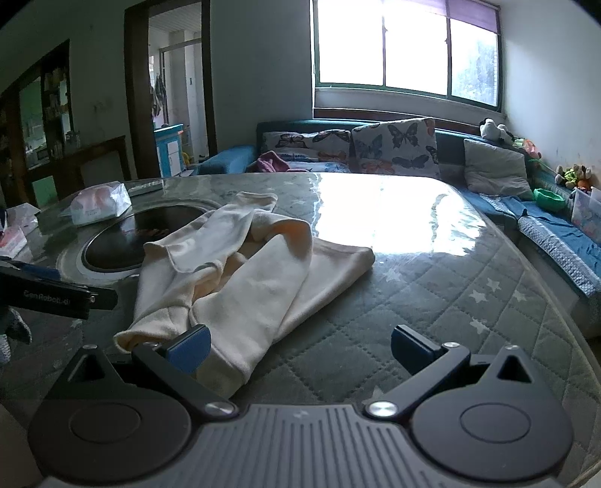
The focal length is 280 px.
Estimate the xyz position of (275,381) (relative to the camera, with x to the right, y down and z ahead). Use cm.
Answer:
(-1.8, 9.1, 19.4)

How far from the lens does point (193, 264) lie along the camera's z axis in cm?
29.5

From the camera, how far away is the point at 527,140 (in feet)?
5.649

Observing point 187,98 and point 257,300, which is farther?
point 187,98

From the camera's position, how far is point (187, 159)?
3884mm

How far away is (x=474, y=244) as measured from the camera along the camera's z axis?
36.2 cm

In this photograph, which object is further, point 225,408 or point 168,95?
point 168,95

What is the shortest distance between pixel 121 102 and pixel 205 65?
0.897 meters

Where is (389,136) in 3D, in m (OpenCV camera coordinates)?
(0.616, -0.849, 1.732)

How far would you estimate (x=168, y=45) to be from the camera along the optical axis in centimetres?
301.0

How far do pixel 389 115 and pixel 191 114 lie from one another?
10.349ft

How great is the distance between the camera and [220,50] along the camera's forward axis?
165.8 centimetres

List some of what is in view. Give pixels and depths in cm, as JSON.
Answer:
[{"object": "garment", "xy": [240, 278], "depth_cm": 24.0}, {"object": "table", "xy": [432, 300], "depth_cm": 26.5}]

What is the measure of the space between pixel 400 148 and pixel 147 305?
190.8cm

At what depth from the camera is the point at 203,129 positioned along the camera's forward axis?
4124mm

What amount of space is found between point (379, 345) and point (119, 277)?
323 mm

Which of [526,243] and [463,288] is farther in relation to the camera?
[526,243]

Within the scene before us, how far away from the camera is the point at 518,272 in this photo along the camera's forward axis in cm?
29.8
